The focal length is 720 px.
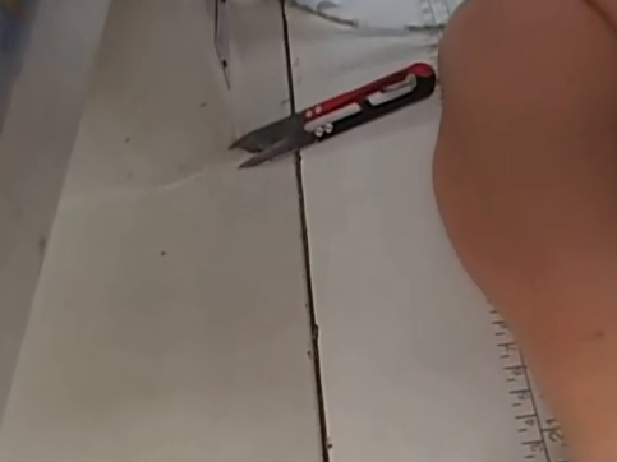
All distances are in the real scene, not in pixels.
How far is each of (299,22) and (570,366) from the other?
0.253 metres

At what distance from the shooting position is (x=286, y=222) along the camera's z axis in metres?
0.333

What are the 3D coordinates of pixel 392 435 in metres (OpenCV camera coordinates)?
(0.032, 0.078, 0.275)

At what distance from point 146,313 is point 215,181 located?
7.3 centimetres

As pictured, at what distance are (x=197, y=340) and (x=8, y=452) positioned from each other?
0.273 ft

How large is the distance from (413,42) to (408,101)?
0.048 m

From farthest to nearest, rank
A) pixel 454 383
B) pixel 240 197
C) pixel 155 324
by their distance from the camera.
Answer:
pixel 240 197
pixel 155 324
pixel 454 383

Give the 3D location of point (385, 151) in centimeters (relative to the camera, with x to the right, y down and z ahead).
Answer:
(3.7, -3.9, 35.1)

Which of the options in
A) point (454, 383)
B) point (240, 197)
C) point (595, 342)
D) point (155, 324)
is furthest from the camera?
point (240, 197)

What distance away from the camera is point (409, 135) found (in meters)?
0.352

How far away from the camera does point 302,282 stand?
1.024 ft

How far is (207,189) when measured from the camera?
0.347 meters

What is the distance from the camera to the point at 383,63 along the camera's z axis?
15.38 inches

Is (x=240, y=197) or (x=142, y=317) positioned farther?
(x=240, y=197)

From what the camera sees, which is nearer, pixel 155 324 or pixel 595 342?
pixel 595 342

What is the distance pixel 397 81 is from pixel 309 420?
17.6 centimetres

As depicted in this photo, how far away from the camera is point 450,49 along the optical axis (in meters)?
0.259

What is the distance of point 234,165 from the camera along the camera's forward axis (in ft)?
1.167

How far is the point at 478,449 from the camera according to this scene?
0.265 meters

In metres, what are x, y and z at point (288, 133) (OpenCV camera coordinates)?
(-0.010, -0.048, 0.355)

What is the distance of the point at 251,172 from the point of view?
35.2 centimetres

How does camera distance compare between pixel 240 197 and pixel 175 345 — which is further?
pixel 240 197

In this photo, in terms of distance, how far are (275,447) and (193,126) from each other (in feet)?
0.493
